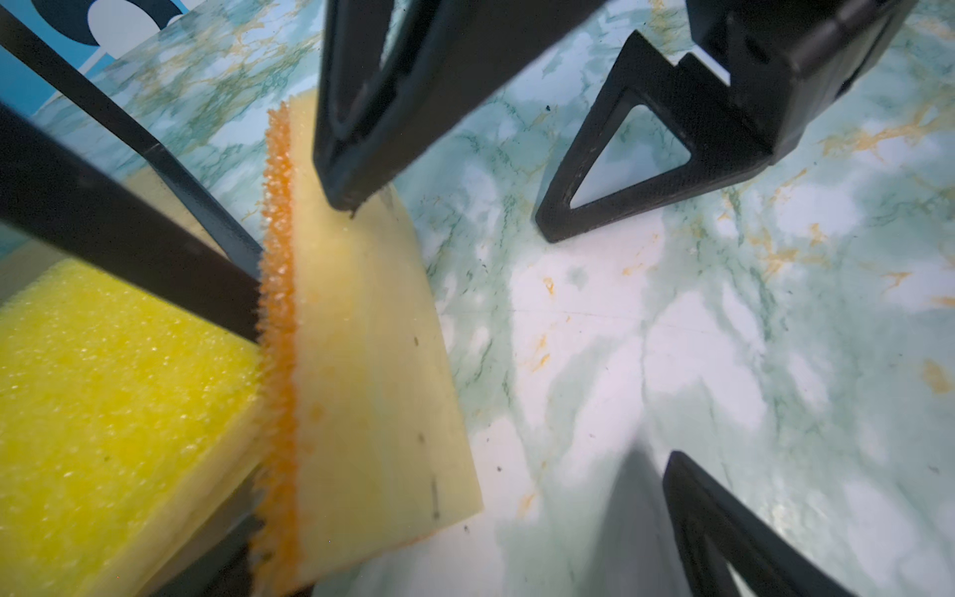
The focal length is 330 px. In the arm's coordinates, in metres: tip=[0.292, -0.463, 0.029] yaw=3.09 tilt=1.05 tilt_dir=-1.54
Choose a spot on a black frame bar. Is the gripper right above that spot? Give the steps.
Black frame bar: at (103, 222)
Where the gripper would land: (503, 475)
Offset right in the image ≈ -0.052 m
Offset up in the image ≈ 0.027 m
Image right, in the arm's axes = (cos(yaw), sin(yaw)) = (cos(3.09), sin(3.09)) = (-0.999, 0.052)
Image up, in the arm's axes = (-sin(yaw), cos(yaw)) = (-0.052, -0.999)
Move = offset right * image right + offset up * image up = -0.052 * (-0.999, 0.052) + 0.027 * (-0.052, -0.999) = (0.051, -0.030) m
New position = tip + move = (0.292, -0.463) + (0.051, -0.030) = (0.343, -0.493) m
Length of the move = sqrt(0.051^2 + (-0.030)^2) = 0.059 m
Lined up (within 0.02 m)? 0.059 >= 0.02, so no
